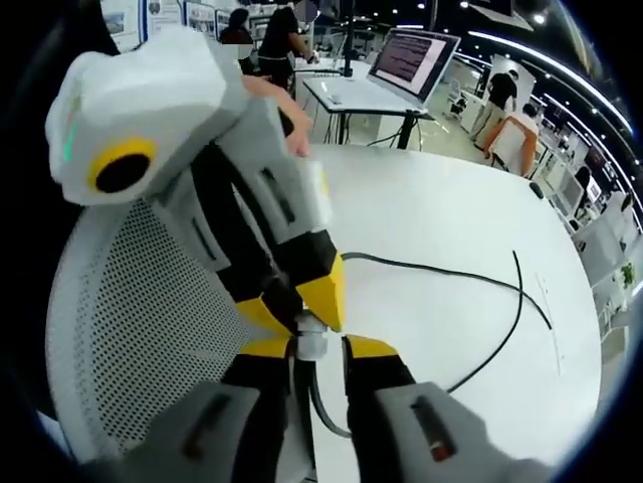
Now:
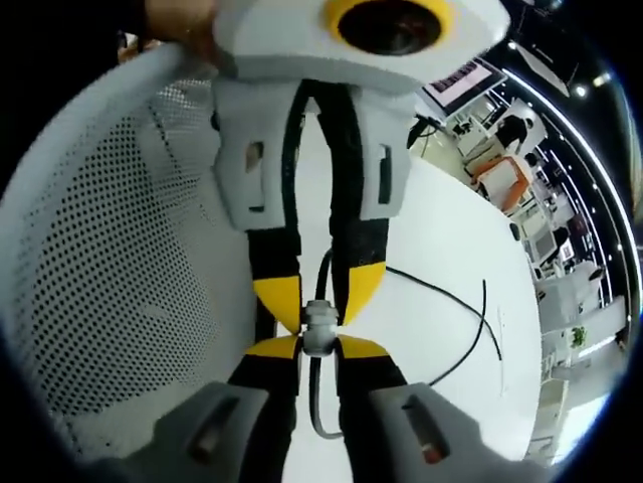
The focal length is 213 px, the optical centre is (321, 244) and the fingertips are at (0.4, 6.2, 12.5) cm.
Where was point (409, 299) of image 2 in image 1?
[433, 290]
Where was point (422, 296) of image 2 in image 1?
[448, 284]
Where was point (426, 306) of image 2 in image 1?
[453, 293]
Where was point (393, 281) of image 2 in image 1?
[414, 275]
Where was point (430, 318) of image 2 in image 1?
[460, 304]
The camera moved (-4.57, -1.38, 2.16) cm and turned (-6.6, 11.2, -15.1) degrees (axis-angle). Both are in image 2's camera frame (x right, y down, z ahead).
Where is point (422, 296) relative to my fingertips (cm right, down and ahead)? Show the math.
Match in image 1: (448, 284)
Lens distortion: too large to triangulate
Estimated depth ≈ 32.3 cm
Right of the camera ≈ 17.0 cm
Down from the camera ≈ 8.8 cm
Offset = (right, down, depth) − fingertips = (17.0, 8.8, 32.3) − (0.4, 6.2, 12.5) = (16.6, 2.6, 19.8) cm
Between the fingers? no
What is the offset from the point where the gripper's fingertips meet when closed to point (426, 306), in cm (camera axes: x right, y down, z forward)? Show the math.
Match in image 1: (453, 293)
Lens distortion: too large to triangulate
Estimated depth ≈ 31.8 cm
Right of the camera ≈ 17.7 cm
Down from the camera ≈ 10.5 cm
Offset = (right, down, depth) − fingertips = (17.7, 10.5, 31.8) − (0.4, 6.2, 12.5) = (17.3, 4.3, 19.3) cm
Between the fingers? no
